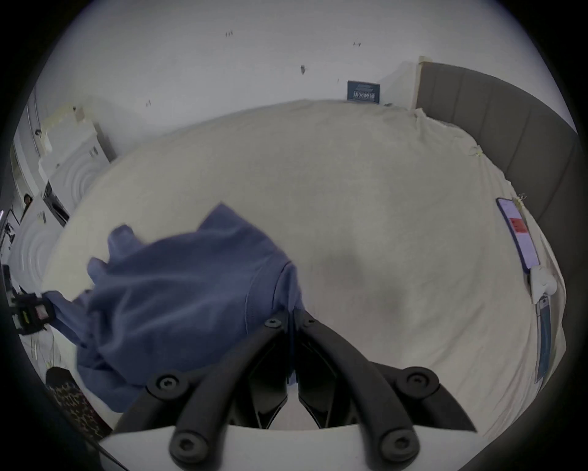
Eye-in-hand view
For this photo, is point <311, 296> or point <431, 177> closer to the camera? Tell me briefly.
It looks like point <311, 296> is nearer.

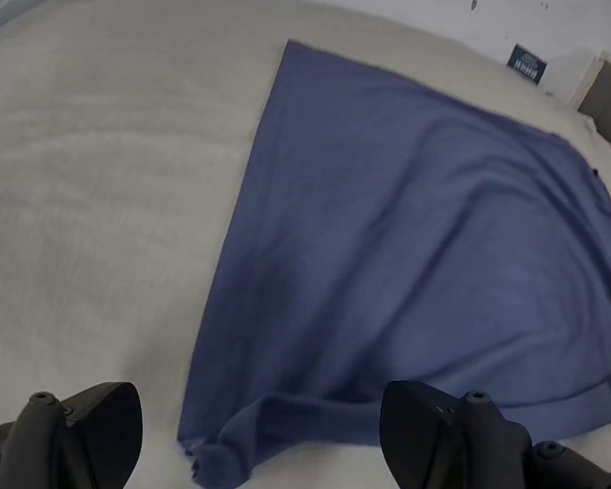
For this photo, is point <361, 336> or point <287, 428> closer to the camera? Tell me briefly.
It looks like point <287, 428> is nearer.

